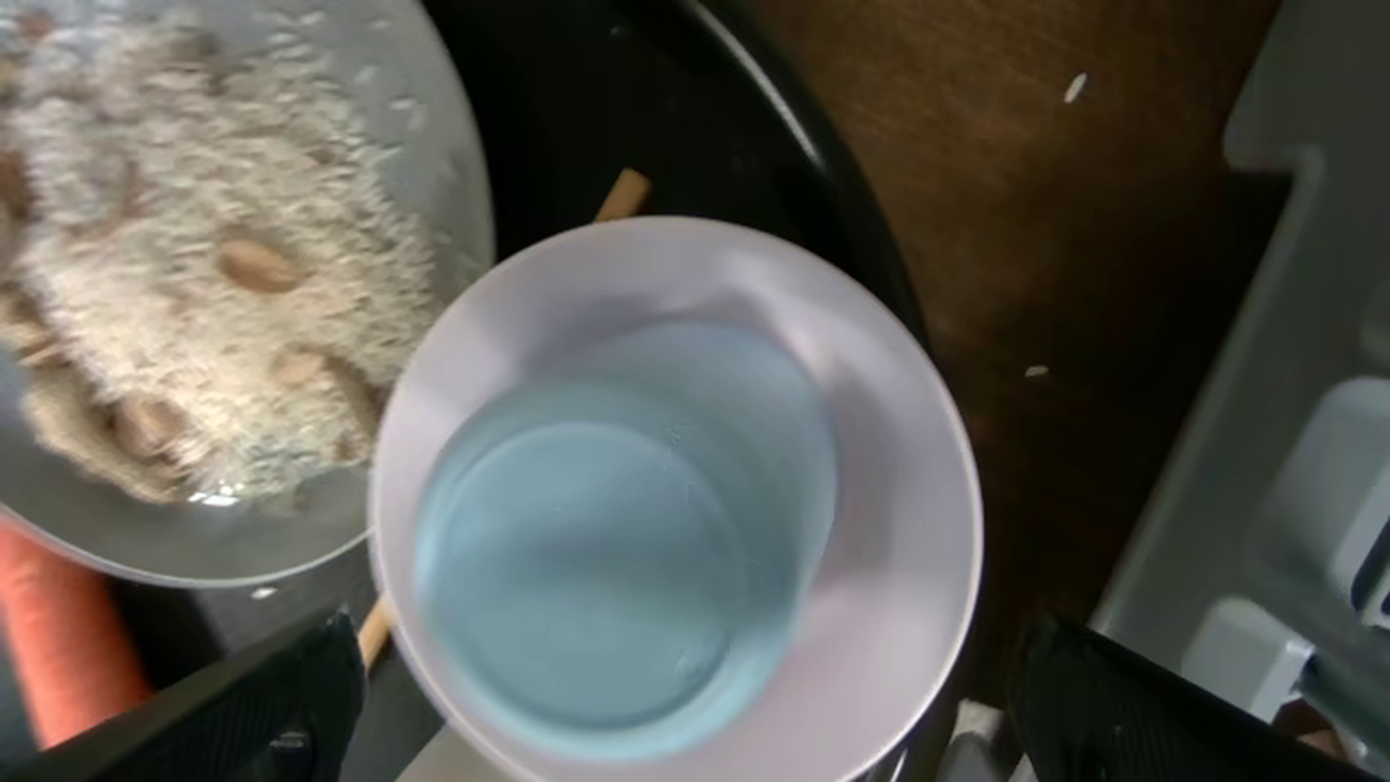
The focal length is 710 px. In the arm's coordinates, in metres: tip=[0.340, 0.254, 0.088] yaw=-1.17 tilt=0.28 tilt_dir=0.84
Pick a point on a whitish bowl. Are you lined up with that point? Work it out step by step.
Whitish bowl: at (926, 511)
Spot straight below the gripper: (689, 637)
Offset right in the image ≈ 0.039 m
Offset up in the image ≈ 0.006 m
Image right, in the arm's axes = (cos(yaw), sin(yaw)) = (cos(-1.17), sin(-1.17)) = (0.390, -0.921)
Image up, in the arm's axes = (-sin(yaw), cos(yaw)) = (0.921, 0.390)
Move = offset right × image right + offset up × image up = 0.039 × (0.390, -0.921) + 0.006 × (0.921, 0.390) = (0.021, -0.034) m
New position = tip + move = (0.340, 0.254) + (0.021, -0.034) = (0.361, 0.220) m
Distance to move = √(0.021² + (-0.034)²) = 0.040 m
Lined up (within 0.02 m)? 0.040 ≥ 0.02, so no
